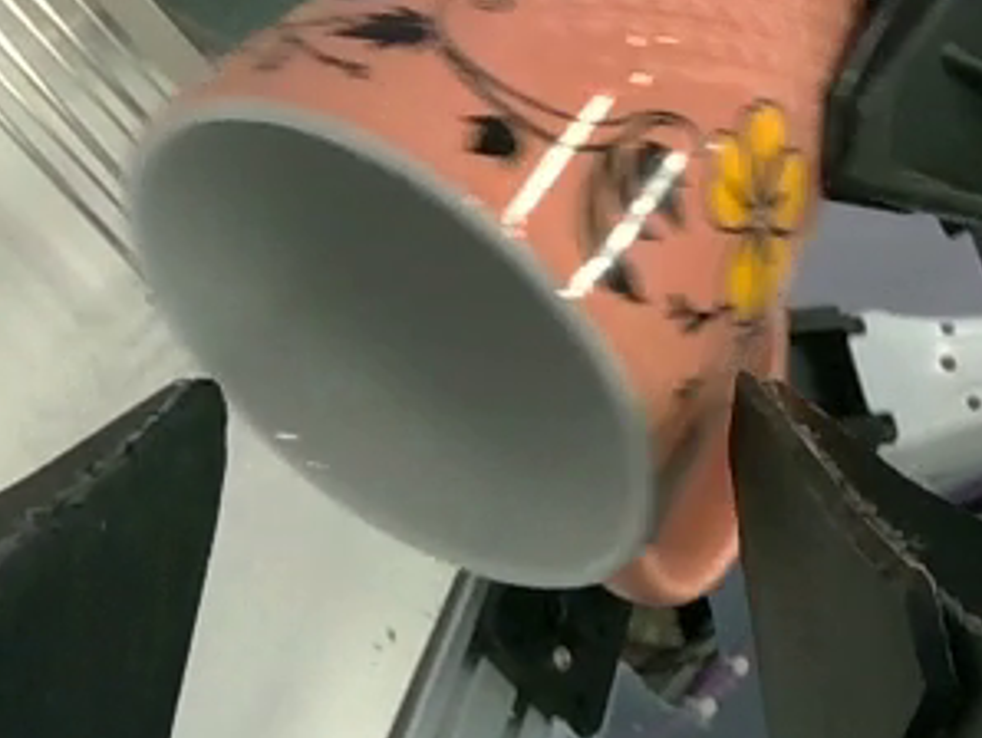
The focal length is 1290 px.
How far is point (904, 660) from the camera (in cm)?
8.1
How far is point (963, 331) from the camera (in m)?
0.52
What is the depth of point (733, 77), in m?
0.16
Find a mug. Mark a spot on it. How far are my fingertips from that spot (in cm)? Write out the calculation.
Where the fingertips would meet: at (463, 463), depth ≈ 14.8 cm
Mug: at (472, 225), depth ≈ 13.3 cm
Ahead = object depth - fingertip depth = 13.3 - 14.8 = -1.5 cm
Right of the fingertips ≈ 0.2 cm
Down from the fingertips ≈ -2.7 cm
Total distance = √(ahead² + right² + down²) = √((-1.5)² + 0.2² + (-2.7)²) = 3.1 cm
